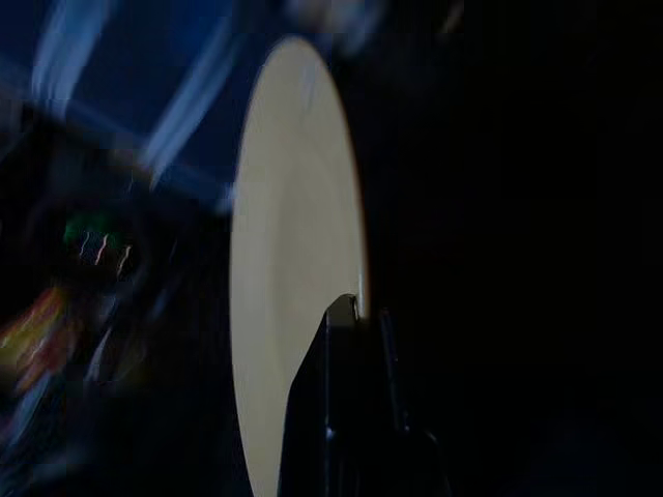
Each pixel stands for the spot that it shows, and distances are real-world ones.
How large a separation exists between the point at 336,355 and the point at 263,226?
0.568 ft

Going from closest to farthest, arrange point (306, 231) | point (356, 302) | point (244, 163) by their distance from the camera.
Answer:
point (356, 302) < point (306, 231) < point (244, 163)

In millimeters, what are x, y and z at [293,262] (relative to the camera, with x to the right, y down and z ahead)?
(-18, 11, 207)

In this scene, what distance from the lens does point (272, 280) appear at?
0.23 metres

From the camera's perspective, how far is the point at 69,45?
1.333ft

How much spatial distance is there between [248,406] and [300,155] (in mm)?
137

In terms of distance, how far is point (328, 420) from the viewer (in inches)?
2.63

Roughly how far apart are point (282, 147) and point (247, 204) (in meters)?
0.07

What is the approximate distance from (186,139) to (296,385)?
43.6cm

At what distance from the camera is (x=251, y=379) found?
232mm

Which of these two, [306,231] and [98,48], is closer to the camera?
[306,231]

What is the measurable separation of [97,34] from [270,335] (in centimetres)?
36.3

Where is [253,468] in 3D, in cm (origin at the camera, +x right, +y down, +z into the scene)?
(-3.9, 11.6, 21.1)

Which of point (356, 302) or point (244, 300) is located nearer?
point (356, 302)

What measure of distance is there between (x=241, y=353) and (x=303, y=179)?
0.12m

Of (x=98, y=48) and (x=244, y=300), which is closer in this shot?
(x=244, y=300)

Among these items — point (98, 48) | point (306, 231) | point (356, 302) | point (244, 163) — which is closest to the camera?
point (356, 302)

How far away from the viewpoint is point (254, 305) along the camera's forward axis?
0.24 meters

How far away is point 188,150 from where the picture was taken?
47.0 centimetres

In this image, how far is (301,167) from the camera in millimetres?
193

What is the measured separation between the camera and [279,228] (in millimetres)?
225

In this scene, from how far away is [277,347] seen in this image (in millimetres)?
214

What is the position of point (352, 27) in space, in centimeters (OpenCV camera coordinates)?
(2.2, -20.4, 40.1)
